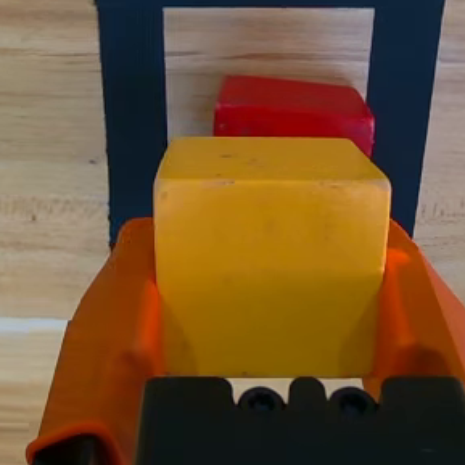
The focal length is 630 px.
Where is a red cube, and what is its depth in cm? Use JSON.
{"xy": [292, 111], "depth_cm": 15.7}
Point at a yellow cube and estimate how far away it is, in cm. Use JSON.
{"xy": [271, 248], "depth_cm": 11.3}
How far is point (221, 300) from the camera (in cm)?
11.6
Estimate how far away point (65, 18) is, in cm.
19.0
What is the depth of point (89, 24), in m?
0.19
